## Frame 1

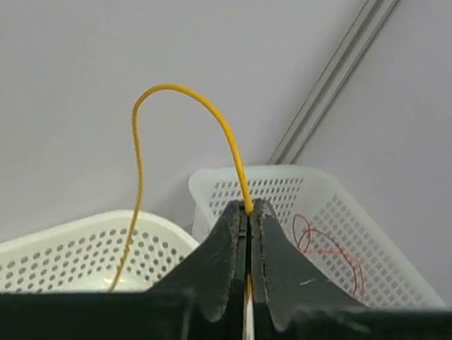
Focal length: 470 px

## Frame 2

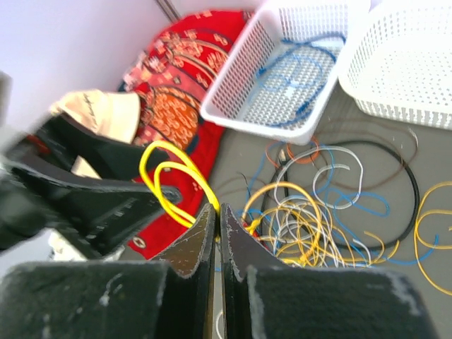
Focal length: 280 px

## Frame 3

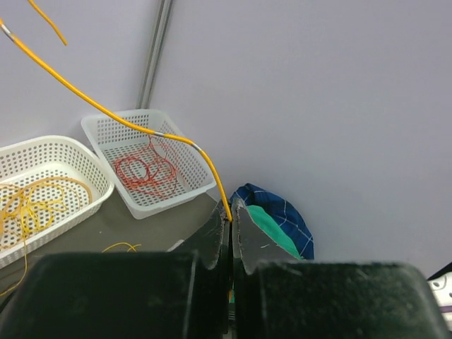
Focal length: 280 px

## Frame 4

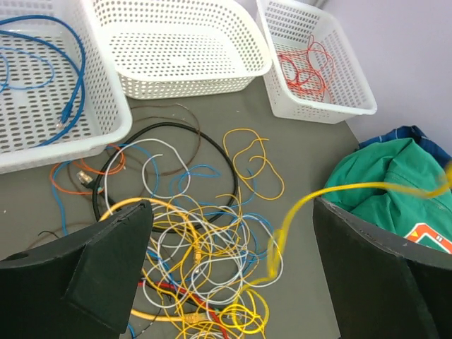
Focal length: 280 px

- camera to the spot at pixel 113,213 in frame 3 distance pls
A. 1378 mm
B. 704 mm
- B. 704 mm
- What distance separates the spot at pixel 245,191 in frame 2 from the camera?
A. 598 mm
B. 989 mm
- A. 598 mm
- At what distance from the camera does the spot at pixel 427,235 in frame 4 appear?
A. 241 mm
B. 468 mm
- B. 468 mm
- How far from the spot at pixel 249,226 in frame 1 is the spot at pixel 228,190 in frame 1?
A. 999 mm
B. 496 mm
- B. 496 mm
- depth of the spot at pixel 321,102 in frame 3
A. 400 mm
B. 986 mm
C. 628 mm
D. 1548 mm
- C. 628 mm
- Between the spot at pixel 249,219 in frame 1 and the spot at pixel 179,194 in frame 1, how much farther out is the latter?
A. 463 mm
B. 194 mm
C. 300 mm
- A. 463 mm
